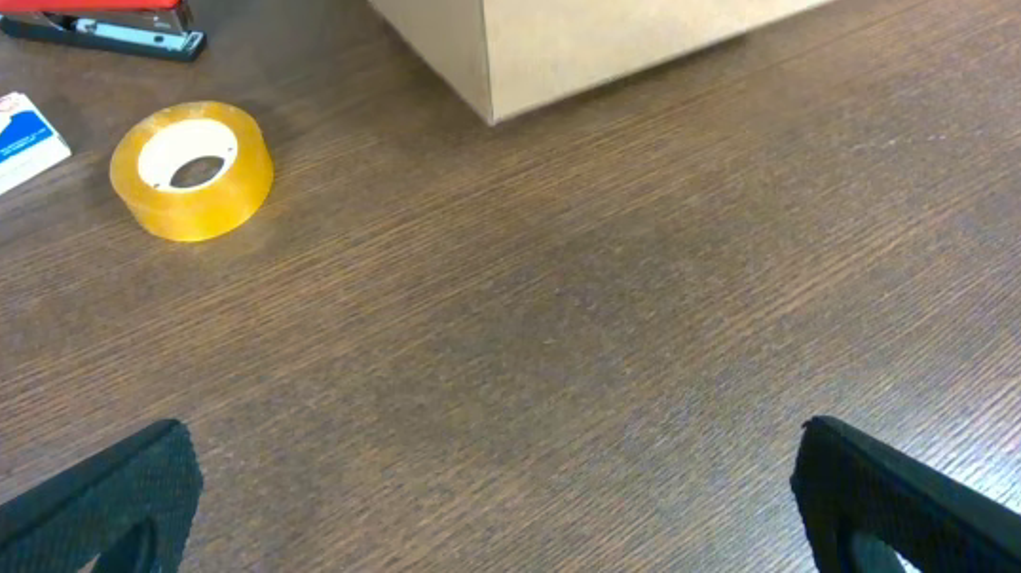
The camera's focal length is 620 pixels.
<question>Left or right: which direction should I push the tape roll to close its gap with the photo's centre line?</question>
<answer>right</answer>
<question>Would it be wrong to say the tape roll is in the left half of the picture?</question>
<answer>no</answer>
